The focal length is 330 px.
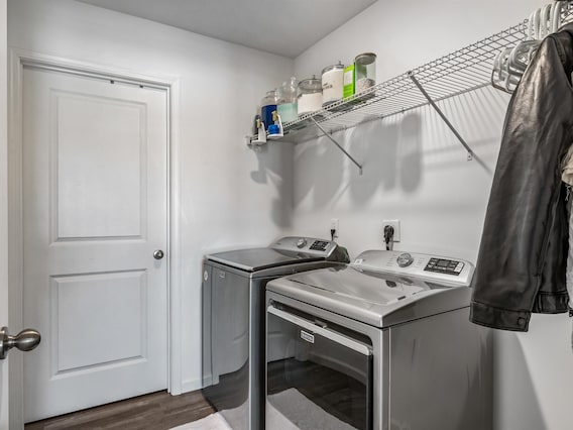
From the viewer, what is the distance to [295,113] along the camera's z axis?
214 cm

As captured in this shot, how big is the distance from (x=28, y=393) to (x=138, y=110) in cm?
180

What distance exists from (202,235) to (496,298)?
6.23ft

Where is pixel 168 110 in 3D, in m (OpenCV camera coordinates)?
(-0.81, -0.72, 2.27)

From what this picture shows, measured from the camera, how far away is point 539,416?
1.24m

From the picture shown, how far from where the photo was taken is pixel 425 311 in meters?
1.14

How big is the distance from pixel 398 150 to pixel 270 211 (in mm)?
1132

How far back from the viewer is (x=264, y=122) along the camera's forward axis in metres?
2.28

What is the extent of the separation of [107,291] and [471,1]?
8.11ft

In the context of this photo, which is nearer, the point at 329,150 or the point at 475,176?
the point at 475,176

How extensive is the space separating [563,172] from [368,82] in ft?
3.55

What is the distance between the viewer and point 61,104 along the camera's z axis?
6.45 feet

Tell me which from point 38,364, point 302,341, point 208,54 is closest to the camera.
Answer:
point 302,341

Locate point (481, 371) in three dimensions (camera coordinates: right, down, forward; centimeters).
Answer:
(77, 62, 132)

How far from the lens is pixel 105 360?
6.83 feet

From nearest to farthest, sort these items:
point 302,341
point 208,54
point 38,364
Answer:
point 302,341 → point 38,364 → point 208,54

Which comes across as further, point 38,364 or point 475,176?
point 38,364

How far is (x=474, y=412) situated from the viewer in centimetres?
128

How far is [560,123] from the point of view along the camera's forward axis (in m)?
0.71

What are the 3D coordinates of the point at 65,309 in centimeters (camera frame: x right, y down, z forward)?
(-132, 56, 197)

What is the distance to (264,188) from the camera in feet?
8.48

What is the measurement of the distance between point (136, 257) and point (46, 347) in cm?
69

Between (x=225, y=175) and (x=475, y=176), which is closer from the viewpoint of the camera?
(x=475, y=176)
